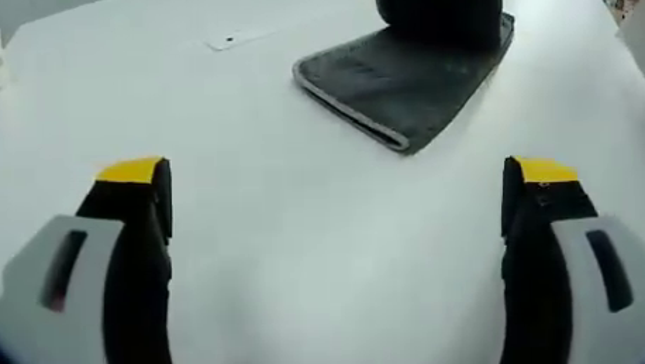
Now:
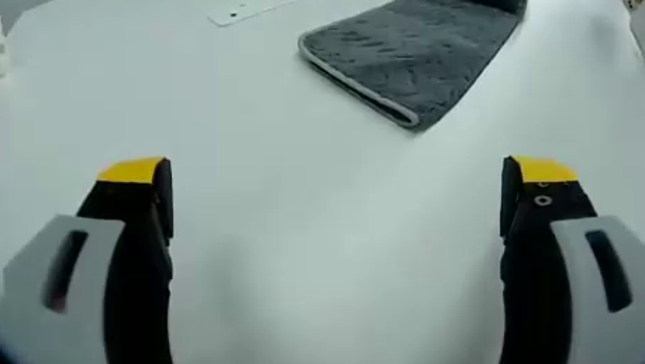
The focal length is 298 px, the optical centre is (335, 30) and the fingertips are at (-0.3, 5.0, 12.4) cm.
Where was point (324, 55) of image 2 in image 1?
[318, 81]
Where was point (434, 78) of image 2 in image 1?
[424, 104]
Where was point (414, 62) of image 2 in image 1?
[405, 89]
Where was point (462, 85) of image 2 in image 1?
[451, 110]
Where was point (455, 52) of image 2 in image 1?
[445, 79]
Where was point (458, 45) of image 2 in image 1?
[448, 72]
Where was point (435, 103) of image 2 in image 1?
[424, 128]
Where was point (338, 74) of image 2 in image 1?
[331, 99]
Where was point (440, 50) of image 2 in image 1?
[430, 76]
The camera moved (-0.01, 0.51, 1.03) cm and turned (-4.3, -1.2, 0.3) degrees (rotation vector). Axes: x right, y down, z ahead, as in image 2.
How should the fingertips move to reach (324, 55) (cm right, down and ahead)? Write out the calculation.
Same point in image 1: (318, 81)
Lens distortion: small
With the camera's turn undone = (318, 81) rotated by (4.3, 1.2, -0.3) degrees = (325, 58)
Parallax in y = 58 − 55 = 3 px, too small to triangulate
Depth by eye ≈ 30.2 cm
Right of the camera = (x − centre x) × depth / focal length = (324 − 335) × 30.2 / 298 = -1.1 cm
Down from the camera = (y − centre y) × depth / focal length = (55 − 30) × 30.2 / 298 = 2.5 cm
Offset = (right, down, depth) − fingertips = (-1.1, 2.5, 30.2) − (-0.3, 5.0, 12.4) = (-0.8, -2.5, 17.8) cm
Between the fingers? no
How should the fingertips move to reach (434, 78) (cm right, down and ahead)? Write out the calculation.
Same point in image 1: (424, 104)
Lens distortion: small
With the camera's turn undone = (424, 104) rotated by (4.3, 1.2, -0.3) degrees = (430, 81)
Parallax in x = 430 − 434 = -4 px, too small to triangulate
Depth by eye ≈ 26.2 cm
Right of the camera ≈ 9.1 cm
Down from the camera ≈ 4.4 cm
Offset = (right, down, depth) − fingertips = (9.1, 4.4, 26.2) − (-0.3, 5.0, 12.4) = (9.4, -0.6, 13.8) cm
Between the fingers? no
